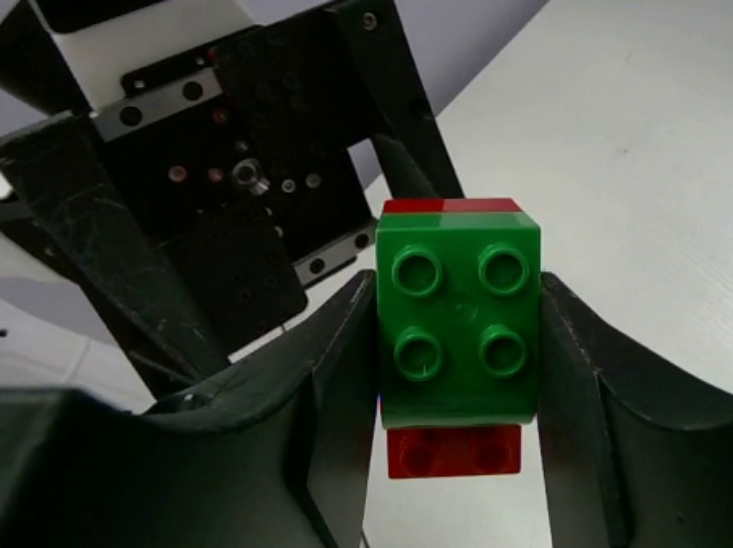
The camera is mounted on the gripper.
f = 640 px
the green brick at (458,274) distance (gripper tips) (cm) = 3
